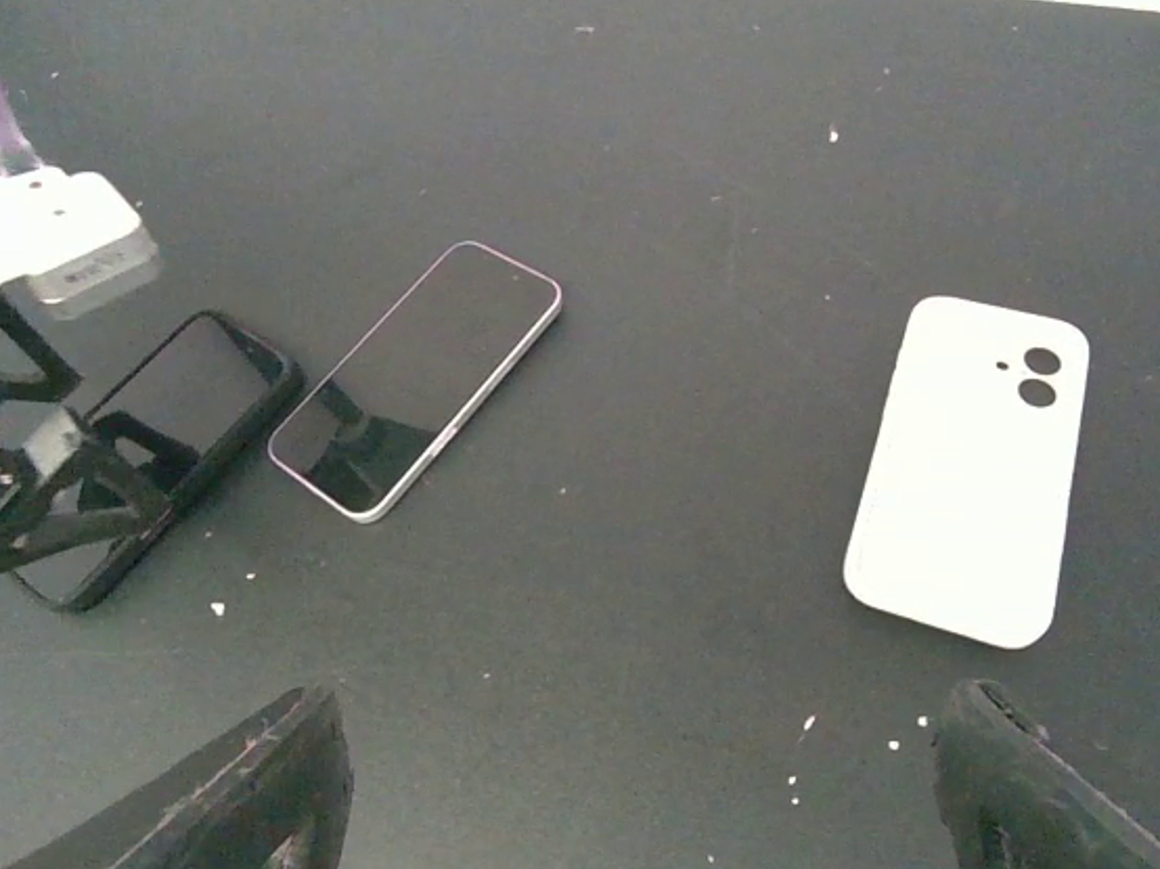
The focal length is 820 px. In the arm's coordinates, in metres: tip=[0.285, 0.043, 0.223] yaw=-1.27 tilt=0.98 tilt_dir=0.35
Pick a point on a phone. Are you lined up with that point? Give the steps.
Phone: at (384, 413)
Spot straight below the gripper: (681, 855)
Offset right in the picture ≈ -0.133 m
Offset up in the picture ≈ 0.185 m
Picture right, in the arm's axes = (cos(yaw), sin(yaw)) = (cos(-1.27), sin(-1.27)) = (0.296, -0.955)
Picture up, in the arm's axes = (-sin(yaw), cos(yaw)) = (0.955, 0.296)
Move = offset right * picture right + offset up * picture up = -0.133 * (0.296, -0.955) + 0.185 * (0.955, 0.296) = (0.137, 0.182) m
Goal = tip + move = (0.285, 0.043) + (0.137, 0.182) = (0.422, 0.225) m
Distance to move = sqrt(0.137^2 + 0.182^2) = 0.228 m
Lined up (within 0.02 m)? 0.228 >= 0.02, so no
